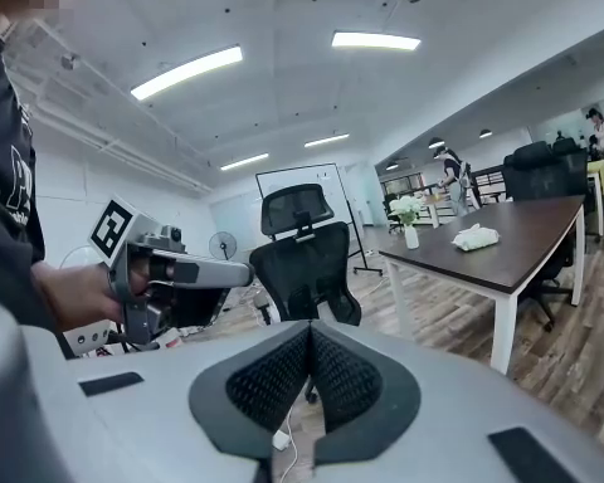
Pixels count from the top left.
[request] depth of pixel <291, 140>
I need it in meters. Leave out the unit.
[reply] 5.20
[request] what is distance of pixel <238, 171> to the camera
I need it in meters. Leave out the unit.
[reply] 5.23
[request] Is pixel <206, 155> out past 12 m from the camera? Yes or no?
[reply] no
